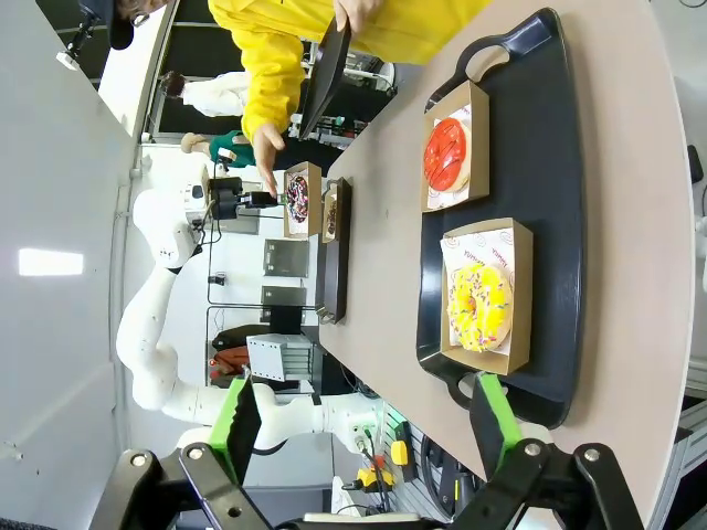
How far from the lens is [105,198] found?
352.6 cm

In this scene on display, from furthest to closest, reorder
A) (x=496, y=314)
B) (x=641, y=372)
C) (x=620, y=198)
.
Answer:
(x=496, y=314) → (x=620, y=198) → (x=641, y=372)

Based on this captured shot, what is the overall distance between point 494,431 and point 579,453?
0.088 ft

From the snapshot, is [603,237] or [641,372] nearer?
[641,372]

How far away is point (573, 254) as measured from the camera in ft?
1.02

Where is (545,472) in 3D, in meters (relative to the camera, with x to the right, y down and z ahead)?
(0.049, 0.051, 0.086)

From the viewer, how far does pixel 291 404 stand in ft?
3.65

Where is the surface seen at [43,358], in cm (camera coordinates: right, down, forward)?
(-231.3, 61.6, 229.5)

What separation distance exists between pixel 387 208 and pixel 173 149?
183.61 inches

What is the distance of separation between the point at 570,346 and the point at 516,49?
31.4 centimetres

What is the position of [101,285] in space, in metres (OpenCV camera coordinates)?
(-2.604, 0.103, 3.545)

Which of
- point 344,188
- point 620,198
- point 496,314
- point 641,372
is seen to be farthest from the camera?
point 344,188

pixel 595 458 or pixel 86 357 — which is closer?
pixel 595 458

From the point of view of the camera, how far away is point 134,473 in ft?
0.25

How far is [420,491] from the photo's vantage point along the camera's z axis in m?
0.85

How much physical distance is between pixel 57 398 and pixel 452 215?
10.938 ft

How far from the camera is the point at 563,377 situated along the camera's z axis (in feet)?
1.02

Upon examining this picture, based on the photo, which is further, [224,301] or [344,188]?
[224,301]

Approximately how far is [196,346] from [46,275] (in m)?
2.23

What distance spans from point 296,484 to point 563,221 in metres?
5.13

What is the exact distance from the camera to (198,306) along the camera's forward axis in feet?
14.65

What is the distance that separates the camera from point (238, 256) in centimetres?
462.2

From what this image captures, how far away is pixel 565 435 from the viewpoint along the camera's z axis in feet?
1.00
